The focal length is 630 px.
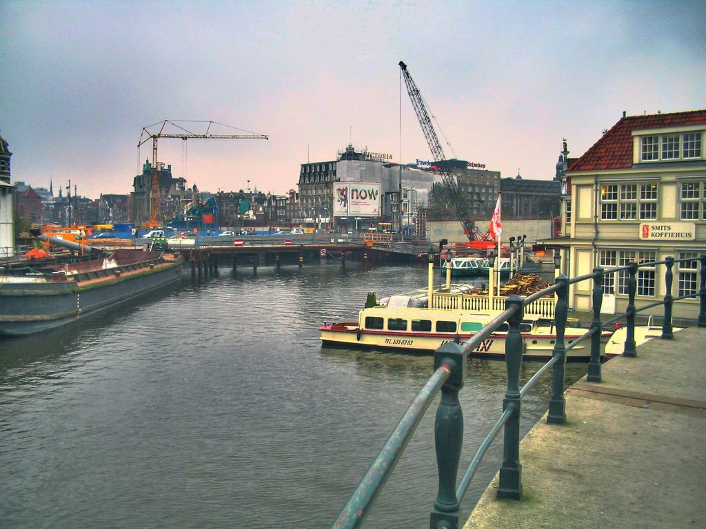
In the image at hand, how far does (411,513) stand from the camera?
15547 mm

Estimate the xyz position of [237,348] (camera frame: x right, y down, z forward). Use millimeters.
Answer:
(-6508, 4760, 35500)

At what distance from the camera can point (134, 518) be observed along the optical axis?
51.9 ft

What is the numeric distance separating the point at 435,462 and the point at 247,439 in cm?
638

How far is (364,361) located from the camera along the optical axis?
105 ft

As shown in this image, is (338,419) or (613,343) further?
(613,343)

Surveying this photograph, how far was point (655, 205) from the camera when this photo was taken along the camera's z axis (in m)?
31.8

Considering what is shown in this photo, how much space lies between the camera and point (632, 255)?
32.6 metres

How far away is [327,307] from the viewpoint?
52.2m

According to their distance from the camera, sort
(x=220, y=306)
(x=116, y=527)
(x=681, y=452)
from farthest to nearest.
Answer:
(x=220, y=306) → (x=116, y=527) → (x=681, y=452)

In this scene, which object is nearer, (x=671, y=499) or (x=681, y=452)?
(x=671, y=499)

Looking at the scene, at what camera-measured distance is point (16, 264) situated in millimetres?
58469

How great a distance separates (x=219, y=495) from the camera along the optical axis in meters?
16.8

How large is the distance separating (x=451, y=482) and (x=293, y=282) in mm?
73339

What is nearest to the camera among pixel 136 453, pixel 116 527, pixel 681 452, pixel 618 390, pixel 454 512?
pixel 454 512

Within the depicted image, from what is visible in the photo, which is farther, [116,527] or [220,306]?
[220,306]

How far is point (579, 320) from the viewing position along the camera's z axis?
3133 cm

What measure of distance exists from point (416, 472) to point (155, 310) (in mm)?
38876

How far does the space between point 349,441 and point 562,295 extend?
15830 millimetres

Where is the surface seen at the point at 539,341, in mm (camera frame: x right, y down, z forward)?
(9187, 3821, 31031)

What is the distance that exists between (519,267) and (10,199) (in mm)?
52599

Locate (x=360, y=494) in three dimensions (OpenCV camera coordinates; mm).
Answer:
(25, 801, 2188)

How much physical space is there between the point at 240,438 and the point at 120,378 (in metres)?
10.7
